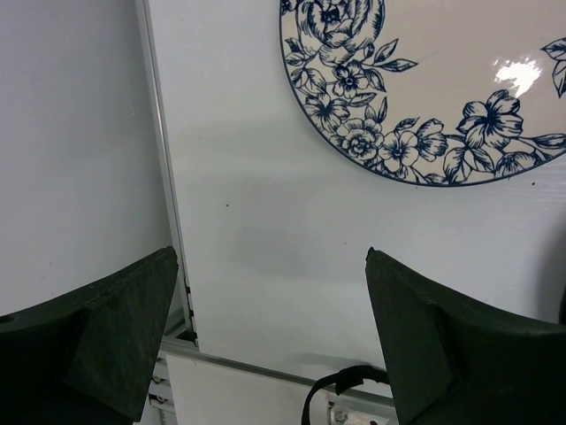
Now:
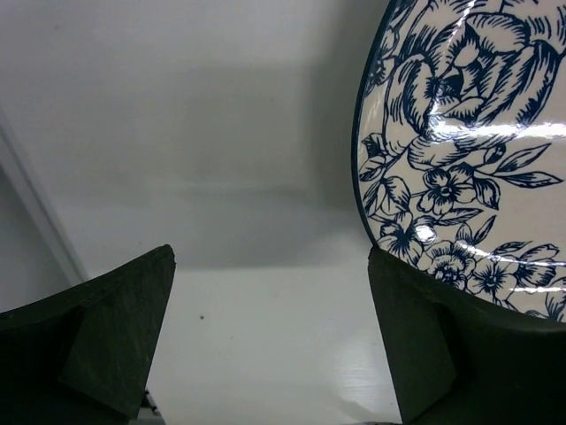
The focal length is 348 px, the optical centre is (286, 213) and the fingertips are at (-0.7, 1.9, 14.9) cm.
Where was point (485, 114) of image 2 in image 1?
[355, 27]
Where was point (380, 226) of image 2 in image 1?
[305, 97]
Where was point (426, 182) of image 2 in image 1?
[335, 75]
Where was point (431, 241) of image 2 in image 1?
[346, 117]
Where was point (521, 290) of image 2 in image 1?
[423, 159]
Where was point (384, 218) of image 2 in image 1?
[308, 93]
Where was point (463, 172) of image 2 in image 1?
[355, 66]
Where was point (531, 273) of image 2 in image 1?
[429, 145]
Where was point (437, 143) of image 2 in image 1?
[335, 49]
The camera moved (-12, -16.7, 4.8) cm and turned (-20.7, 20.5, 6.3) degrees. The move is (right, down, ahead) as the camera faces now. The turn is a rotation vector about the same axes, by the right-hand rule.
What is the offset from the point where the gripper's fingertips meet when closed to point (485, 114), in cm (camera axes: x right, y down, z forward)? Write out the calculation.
Match in image 1: (355, 27)
Lens distortion: small
With the camera's turn undone = (355, 27) rotated by (20.7, -20.5, -6.3) degrees = (193, -188)
Parallax in y = -188 - 114 = -302 px
Pixels from centre = -188 - 213 = -401 px
Depth = (focal length * move down - pixels from centre * move ahead) / parallax = (348 * (-16.7) - (-401) * 4.8) / (-302) = (-5811.6 - (-1924.8)) / (-302) = -3886.8 / (-302) = 12.9 cm
Right of the camera = (x - centre x) * depth / focal length = (485 - 286) * 12.9 / 348 = 7.4 cm
Down from the camera = (y - centre y) * depth / focal length = (114 - 213) * 12.9 / 348 = -3.7 cm
Offset = (right, down, depth) - fingertips = (7.4, -3.7, 12.9) - (-0.7, 1.9, 14.9) = (8.1, -5.6, -2.0) cm
Is that point where the fingertips would close? no
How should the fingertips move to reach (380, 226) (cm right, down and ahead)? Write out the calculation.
Match in image 1: (305, 97)
Lens distortion: small
With the camera's turn undone = (305, 97) rotated by (20.7, -20.5, -6.3) degrees = (139, -79)
Parallax in y = -79 - 226 = -305 px
Pixels from centre = -79 - 213 = -292 px
Depth = (focal length * move down - pixels from centre * move ahead) / parallax = (348 * (-16.7) - (-292) * 4.8) / (-305) = (-5811.6 - (-1401.6)) / (-305) = -4410 / (-305) = 14.5 cm
Right of the camera = (x - centre x) * depth / focal length = (380 - 286) * 14.5 / 348 = 3.9 cm
Down from the camera = (y - centre y) * depth / focal length = (226 - 213) * 14.5 / 348 = 0.5 cm
Offset = (right, down, depth) - fingertips = (3.9, 0.5, 14.5) - (-0.7, 1.9, 14.9) = (4.6, -1.4, -0.4) cm
Is that point where the fingertips would close? maybe
